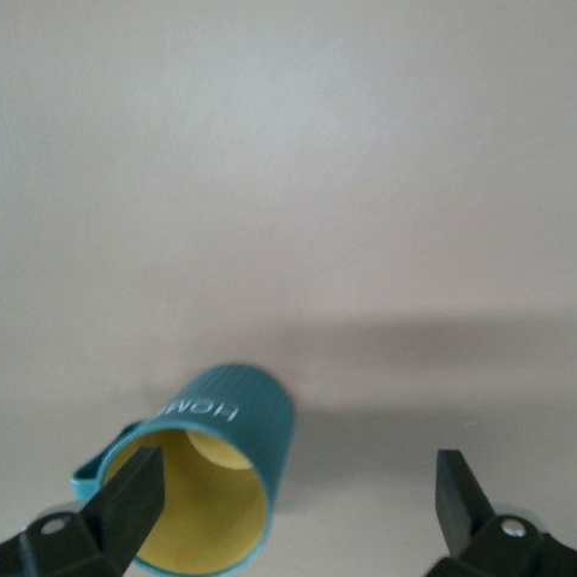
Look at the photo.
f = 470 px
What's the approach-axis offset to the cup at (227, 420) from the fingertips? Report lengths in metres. 0.065m
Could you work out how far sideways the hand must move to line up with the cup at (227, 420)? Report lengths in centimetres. 4.2cm to the left
